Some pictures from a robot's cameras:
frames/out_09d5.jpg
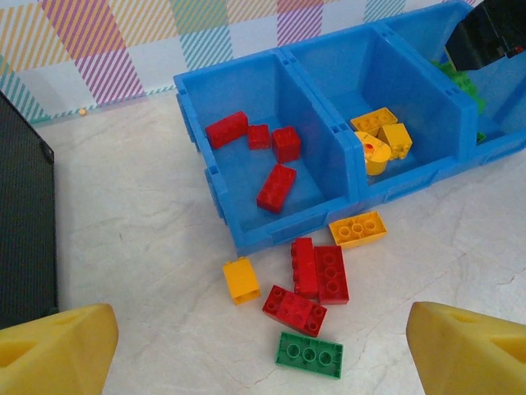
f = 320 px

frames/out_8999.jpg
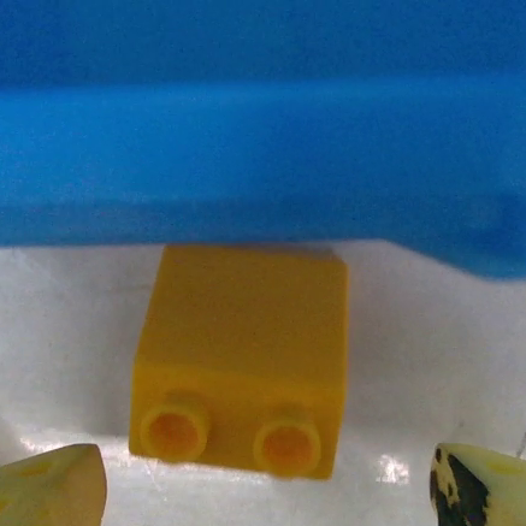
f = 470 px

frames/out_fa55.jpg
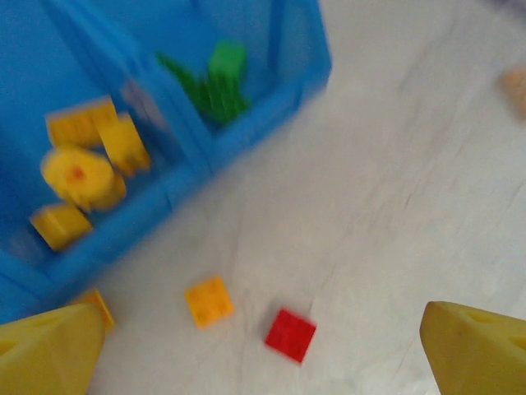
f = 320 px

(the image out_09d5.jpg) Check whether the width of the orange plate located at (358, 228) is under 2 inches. yes
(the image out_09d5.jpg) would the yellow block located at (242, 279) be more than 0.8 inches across yes
